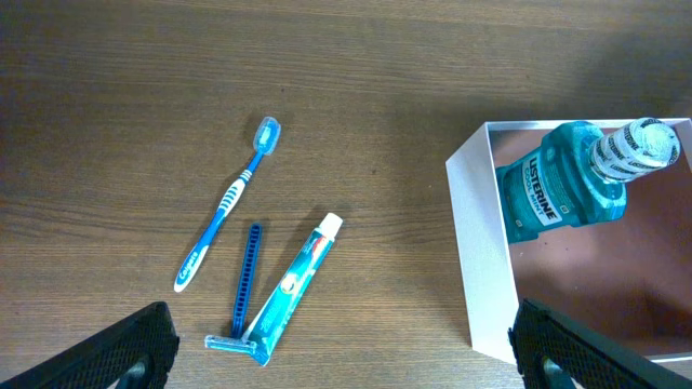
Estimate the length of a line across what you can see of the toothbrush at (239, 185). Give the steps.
Real size ~ 18.2 cm
Opposite edges: (182, 289), (276, 120)
Size in the image = sqrt((276 - 182)**2 + (289 - 120)**2) = 193 px
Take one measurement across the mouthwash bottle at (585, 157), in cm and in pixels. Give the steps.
Real size ~ 7.1 cm
Opposite edges: (577, 122), (600, 222)
Size in the image = sqrt((600 - 577)**2 + (222 - 122)**2) = 103 px
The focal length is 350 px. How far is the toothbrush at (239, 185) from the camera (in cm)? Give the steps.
Depth = focal length * real size / size in the image = 350 * 18.2 / 193 = 33.0 cm
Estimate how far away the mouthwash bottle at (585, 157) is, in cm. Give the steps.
Depth = focal length * real size / size in the image = 350 * 7.1 / 103 = 24.1 cm
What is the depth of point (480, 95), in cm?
40.8
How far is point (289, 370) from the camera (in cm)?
31.0
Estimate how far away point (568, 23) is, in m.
0.449
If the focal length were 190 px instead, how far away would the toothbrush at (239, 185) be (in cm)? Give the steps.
Depth = focal length * real size / size in the image = 190 * 18.2 / 193 = 17.9 cm
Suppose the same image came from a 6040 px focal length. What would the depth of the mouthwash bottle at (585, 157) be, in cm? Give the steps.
Depth = focal length * real size / size in the image = 6040 * 7.1 / 103 = 416.3 cm
